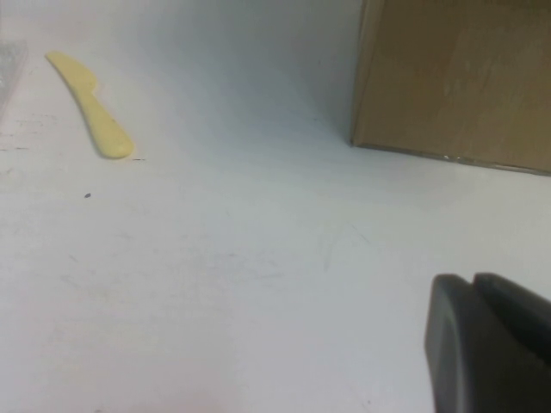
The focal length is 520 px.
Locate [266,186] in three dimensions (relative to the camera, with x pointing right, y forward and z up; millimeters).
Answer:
(-1, 341, 17)

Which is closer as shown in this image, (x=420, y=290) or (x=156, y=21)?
(x=420, y=290)

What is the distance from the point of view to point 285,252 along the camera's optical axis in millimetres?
297

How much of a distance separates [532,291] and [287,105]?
8.94 inches

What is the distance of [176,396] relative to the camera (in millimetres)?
227

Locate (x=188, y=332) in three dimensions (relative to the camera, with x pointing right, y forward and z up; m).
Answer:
(-0.039, 0.252, -0.058)

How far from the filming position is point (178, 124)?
1.282ft

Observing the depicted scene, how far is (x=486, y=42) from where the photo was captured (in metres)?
0.310

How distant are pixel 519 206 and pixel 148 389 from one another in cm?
25.6

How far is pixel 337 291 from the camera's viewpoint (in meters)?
0.277

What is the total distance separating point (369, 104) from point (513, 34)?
0.093m

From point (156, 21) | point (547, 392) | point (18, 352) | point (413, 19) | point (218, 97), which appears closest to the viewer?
point (547, 392)

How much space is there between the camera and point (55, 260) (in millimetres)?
283

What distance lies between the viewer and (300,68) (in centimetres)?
47.1

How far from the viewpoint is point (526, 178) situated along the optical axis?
0.363 meters

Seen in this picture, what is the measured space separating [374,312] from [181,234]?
0.384 ft

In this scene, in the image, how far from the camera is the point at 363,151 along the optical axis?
378 millimetres

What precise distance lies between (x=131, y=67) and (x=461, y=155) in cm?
28.1

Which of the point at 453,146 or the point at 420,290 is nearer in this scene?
the point at 420,290

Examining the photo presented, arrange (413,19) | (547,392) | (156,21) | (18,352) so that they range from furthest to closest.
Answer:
(156,21)
(413,19)
(18,352)
(547,392)

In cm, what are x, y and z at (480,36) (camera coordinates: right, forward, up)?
(12.5, 30.9, 10.4)

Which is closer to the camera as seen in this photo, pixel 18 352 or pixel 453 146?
pixel 18 352

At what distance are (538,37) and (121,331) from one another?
281 mm
